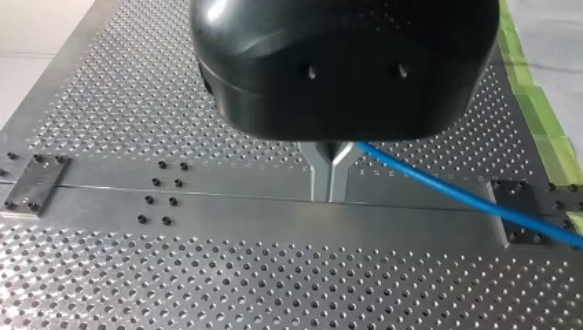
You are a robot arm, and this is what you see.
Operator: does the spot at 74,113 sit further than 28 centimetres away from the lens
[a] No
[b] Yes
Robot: b
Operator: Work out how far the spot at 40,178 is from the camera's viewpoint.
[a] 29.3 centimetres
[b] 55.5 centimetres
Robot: b
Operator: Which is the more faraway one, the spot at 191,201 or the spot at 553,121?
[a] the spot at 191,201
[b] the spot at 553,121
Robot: b
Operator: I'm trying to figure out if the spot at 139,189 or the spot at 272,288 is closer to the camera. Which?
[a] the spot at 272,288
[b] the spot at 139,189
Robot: a
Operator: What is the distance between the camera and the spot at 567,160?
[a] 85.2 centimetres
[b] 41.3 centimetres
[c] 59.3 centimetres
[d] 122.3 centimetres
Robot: c
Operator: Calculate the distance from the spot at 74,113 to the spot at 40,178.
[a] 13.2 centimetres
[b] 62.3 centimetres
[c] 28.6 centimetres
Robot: a
